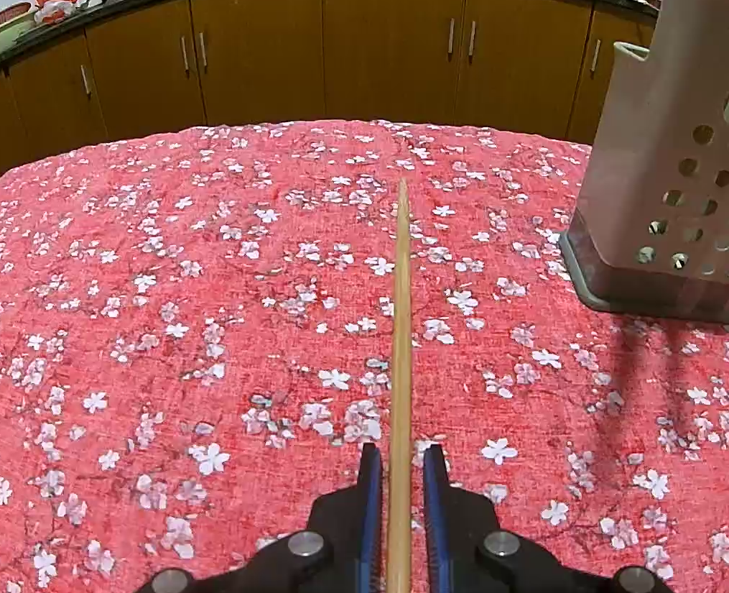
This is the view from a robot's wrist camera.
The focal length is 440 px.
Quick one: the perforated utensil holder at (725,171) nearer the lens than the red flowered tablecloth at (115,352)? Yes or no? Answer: yes
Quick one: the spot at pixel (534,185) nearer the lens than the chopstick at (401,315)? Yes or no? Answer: no
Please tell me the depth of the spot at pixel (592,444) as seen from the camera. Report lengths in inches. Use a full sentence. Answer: The depth of the spot at pixel (592,444) is 4.9 inches.
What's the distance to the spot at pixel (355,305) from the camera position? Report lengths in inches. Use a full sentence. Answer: Along the camera's viewing axis, the spot at pixel (355,305) is 6.8 inches out.
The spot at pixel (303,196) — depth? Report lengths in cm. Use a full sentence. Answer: Looking through the camera, the spot at pixel (303,196) is about 23.2 centimetres away.
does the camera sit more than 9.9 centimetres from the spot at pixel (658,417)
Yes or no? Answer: yes
